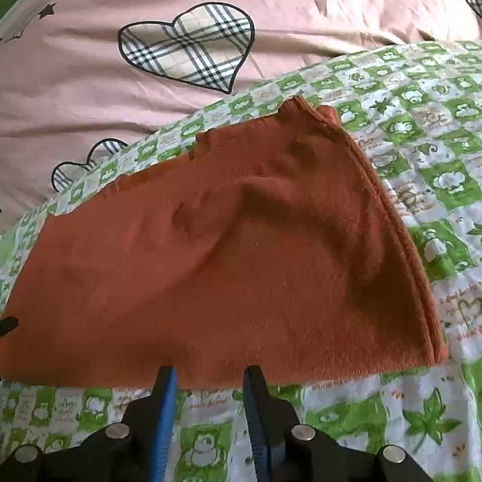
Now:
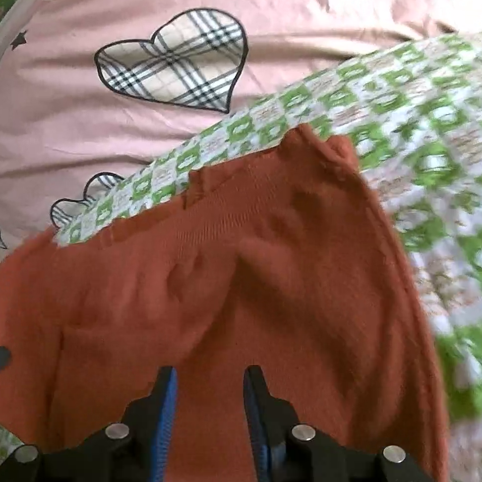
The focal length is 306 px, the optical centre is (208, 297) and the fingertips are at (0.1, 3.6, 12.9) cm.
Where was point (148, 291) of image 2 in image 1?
[153, 225]
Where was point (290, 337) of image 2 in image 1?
[288, 237]
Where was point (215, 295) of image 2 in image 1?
[221, 218]
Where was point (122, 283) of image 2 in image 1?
[131, 219]
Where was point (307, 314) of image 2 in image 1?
[302, 220]
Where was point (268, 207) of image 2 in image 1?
[267, 154]
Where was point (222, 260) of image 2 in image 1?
[226, 193]
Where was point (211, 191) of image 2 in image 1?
[217, 146]
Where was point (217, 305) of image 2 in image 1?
[223, 224]
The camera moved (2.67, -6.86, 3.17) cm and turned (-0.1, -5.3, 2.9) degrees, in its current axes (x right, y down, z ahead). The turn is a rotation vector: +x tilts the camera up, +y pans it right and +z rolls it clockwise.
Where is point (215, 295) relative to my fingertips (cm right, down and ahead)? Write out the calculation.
Match in image 1: (221, 218)
Lens distortion: small
Without the rotation = (221, 218) rotated by (0.1, 5.3, -2.9) degrees = (245, 216)
Parallax in y = 216 − 295 = -79 px
Pixels from centre = 216 − 297 = -81 px
Depth = (focal length × move down − pixels from centre × move ahead) / parallax = (306 × (-6.86) − (-81) × 3.17) / (-79) = (-2099.16 − (-256.77)) / (-79) = -1842.39 / (-79) = 23.3 cm
Right of the camera = (x − centre x) × depth / focal length = (215 − 208) × 23.3 / 306 = 0.5 cm
Down from the camera = (y − centre y) × depth / focal length = (295 − 297) × 23.3 / 306 = -0.2 cm
From the fingertips = (right, down, depth) − fingertips = (0.5, -0.2, 23.3) − (0.1, 3.6, 12.9) = (0.4, -3.8, 10.4) cm
If I closed now, would that point be between the fingertips? no
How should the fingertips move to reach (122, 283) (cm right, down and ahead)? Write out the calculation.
Match in image 1: (131, 219)
Lens distortion: small
Without the rotation = (131, 219) rotated by (0.1, 5.3, -2.9) degrees = (157, 223)
Parallax in y = 223 − 283 = -60 px
Pixels from centre = 223 − 297 = -74 px
Depth = (focal length × move down − pixels from centre × move ahead) / parallax = (306 × (-6.86) − (-74) × 3.17) / (-60) = (-2099.16 − (-234.58)) / (-60) = -1864.58 / (-60) = 31.1 cm
Right of the camera ≈ -9.0 cm
Down from the camera ≈ -1.5 cm
From the fingertips = (right, down, depth) − fingertips = (-9.0, -1.5, 31.1) − (0.1, 3.6, 12.9) = (-9.1, -5.1, 18.2) cm
If I closed now, would that point be between the fingertips? no
